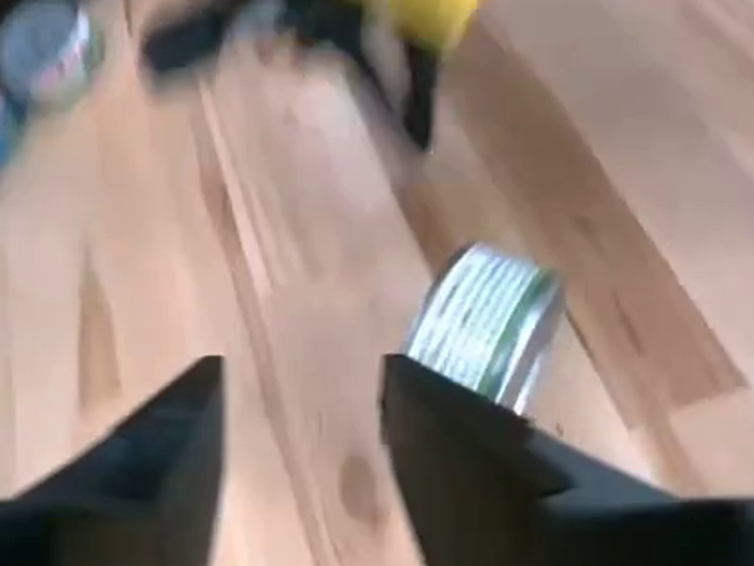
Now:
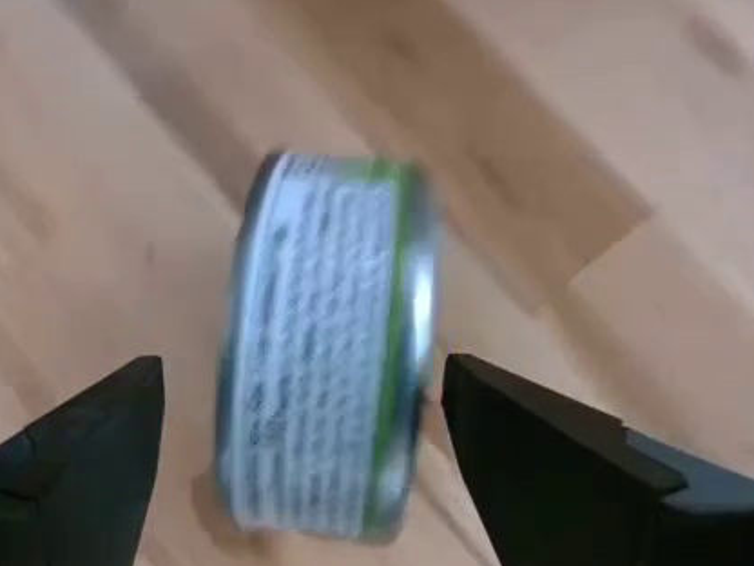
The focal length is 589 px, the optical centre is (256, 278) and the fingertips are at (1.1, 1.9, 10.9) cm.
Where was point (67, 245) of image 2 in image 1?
[326, 287]
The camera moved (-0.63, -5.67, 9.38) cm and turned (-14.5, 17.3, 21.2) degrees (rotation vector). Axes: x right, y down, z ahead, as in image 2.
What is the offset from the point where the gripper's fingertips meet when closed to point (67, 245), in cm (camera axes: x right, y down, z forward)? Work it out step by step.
Match in image 1: (326, 287)
Lens distortion: small
Corrected for the turn = (326, 287) rotated by (14.5, -17.3, -21.2) degrees = (119, 143)
Disparity in y = 143 - 245 = -102 px
Pixels from centre = 143 - 278 = -135 px
Depth = (focal length * move down - pixels from centre * move ahead) / disparity = (589 * (-5.67) - (-135) * 9.38) / (-102) = (-3339.63 - (-1266.3)) / (-102) = -2073.33 / (-102) = 20.3 cm
Right of the camera = (x - centre x) * depth / focal length = (67 - 256) * 20.3 / 589 = -6.5 cm
Down from the camera = (y - centre y) * depth / focal length = (245 - 278) * 20.3 / 589 = -1.1 cm
From the fingertips = (right, down, depth) - fingertips = (-6.5, -1.1, 20.3) - (1.1, 1.9, 10.9) = (-7.6, -3.0, 9.4) cm
Is that point where the fingertips would close? no
